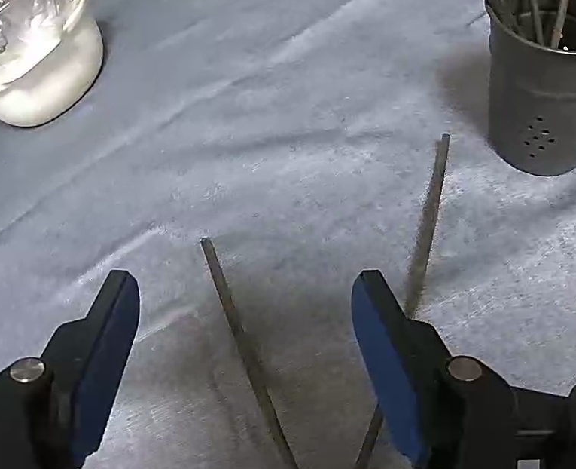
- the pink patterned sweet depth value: not in view
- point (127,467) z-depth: 9 inches
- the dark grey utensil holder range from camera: 7 inches
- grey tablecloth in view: yes
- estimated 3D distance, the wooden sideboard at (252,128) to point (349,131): no wooden sideboard visible
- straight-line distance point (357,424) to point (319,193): 6 inches
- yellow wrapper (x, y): not in the image
